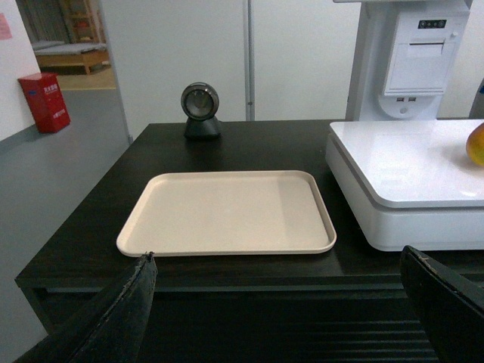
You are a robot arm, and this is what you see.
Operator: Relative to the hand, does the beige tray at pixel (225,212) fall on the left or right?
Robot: Going by the photo, left.
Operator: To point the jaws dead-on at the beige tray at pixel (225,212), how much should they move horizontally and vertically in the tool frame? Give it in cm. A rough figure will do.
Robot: Move the gripper 4 centimeters left and 21 centimeters down.
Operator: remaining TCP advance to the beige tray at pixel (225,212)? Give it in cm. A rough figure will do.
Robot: Approx. 32 centimeters.
